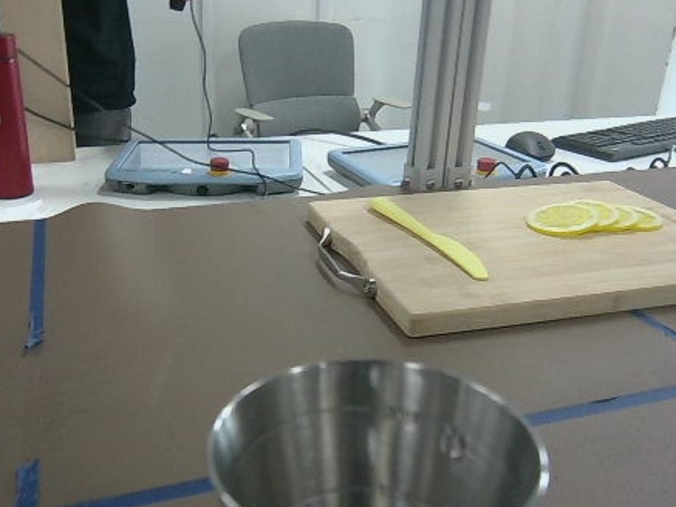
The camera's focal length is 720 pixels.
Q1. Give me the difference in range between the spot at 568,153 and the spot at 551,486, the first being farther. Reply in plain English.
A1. The spot at 568,153 sits 1027 millimetres further back.

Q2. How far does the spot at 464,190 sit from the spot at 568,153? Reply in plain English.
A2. It comes to 730 millimetres.

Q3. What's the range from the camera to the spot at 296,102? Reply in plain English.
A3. 2433 millimetres or so.

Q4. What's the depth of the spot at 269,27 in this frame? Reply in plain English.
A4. It's about 2348 millimetres away.

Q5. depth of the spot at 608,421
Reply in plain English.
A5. 394 millimetres or so.

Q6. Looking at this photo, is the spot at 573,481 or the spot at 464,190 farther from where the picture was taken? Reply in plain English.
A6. The spot at 464,190 is further away.

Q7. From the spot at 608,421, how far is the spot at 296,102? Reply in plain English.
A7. I'd say 2145 millimetres.

